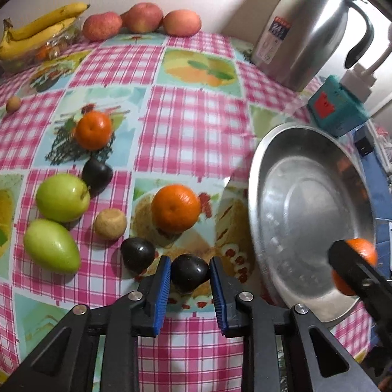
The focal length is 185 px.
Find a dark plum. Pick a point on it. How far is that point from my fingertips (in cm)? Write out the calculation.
Where the fingertips would meet: pixel (187, 260), depth ≈ 13.1 cm
Dark plum: pixel (189, 276), depth ≈ 10.8 cm
Forward = object depth − fingertip depth = 10.8 − 13.1 = -2.3 cm
Right of the fingertips ≈ 0.1 cm
Down from the fingertips ≈ 0.4 cm
Straight-line distance = √(forward² + right² + down²) = √((-2.3)² + 0.1² + 0.4²) = 2.3 cm
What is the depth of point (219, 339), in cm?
13.6
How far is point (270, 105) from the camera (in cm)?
21.4
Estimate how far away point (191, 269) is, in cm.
11.0
